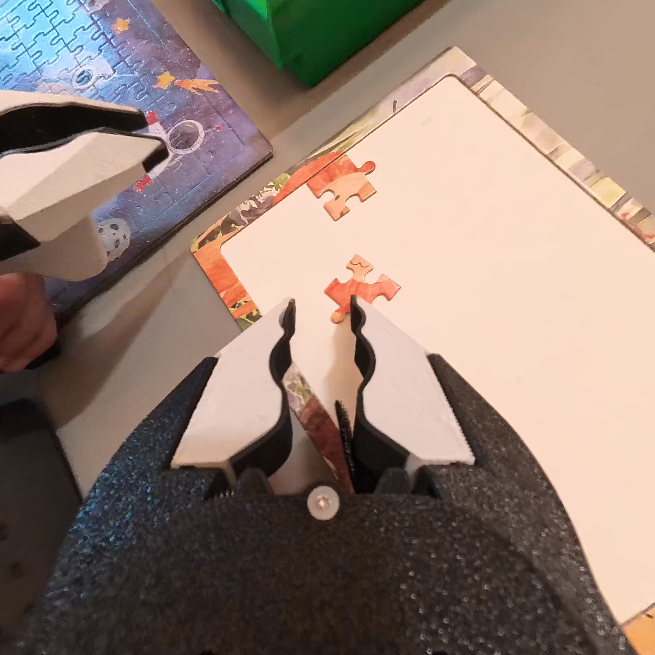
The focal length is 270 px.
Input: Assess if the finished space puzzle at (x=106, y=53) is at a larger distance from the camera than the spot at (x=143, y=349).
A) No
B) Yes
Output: B) Yes
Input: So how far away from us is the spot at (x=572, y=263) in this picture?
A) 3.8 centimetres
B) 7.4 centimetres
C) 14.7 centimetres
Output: C) 14.7 centimetres
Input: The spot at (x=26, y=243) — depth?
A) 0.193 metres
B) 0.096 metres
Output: B) 0.096 metres
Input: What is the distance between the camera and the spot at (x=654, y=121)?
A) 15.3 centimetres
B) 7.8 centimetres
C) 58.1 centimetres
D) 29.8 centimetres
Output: A) 15.3 centimetres
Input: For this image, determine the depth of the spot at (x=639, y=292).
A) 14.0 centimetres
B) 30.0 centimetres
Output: A) 14.0 centimetres
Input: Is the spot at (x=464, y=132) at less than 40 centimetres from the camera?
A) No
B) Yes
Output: B) Yes
